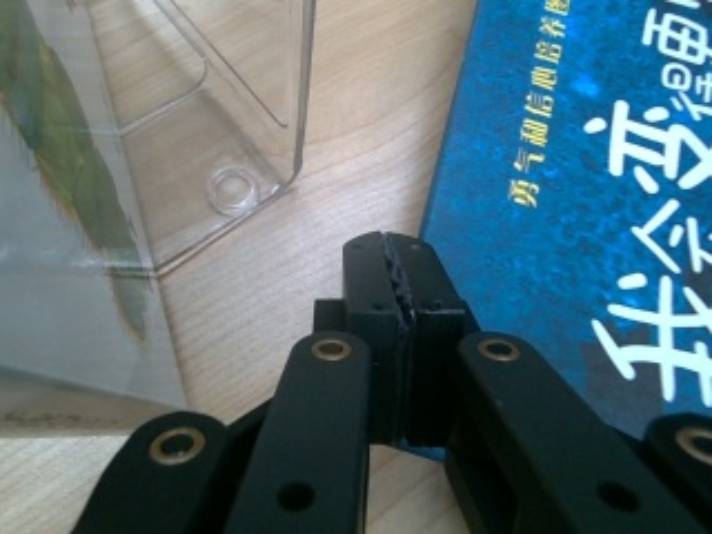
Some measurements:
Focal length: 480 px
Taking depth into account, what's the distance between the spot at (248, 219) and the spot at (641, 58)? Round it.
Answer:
14 cm
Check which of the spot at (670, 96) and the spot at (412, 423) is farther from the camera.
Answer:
the spot at (670, 96)
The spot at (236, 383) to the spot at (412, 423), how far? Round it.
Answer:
6 cm
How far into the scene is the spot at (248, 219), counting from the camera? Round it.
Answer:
14 cm
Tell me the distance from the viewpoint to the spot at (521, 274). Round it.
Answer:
13 cm
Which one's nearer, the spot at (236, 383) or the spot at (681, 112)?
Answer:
the spot at (236, 383)
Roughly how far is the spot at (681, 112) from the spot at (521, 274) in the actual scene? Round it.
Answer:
9 cm
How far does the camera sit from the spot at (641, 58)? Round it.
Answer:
17 cm
